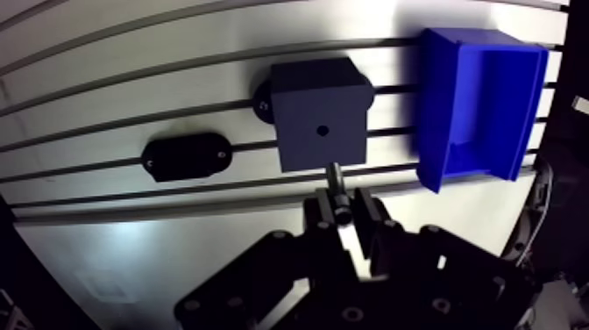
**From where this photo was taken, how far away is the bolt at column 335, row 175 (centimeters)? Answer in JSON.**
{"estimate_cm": 19.0}

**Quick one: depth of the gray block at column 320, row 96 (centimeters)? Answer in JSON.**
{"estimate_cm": 24.9}

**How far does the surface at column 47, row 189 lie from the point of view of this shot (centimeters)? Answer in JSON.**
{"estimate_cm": 38.2}

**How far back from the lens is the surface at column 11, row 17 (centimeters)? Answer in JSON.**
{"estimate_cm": 24.5}

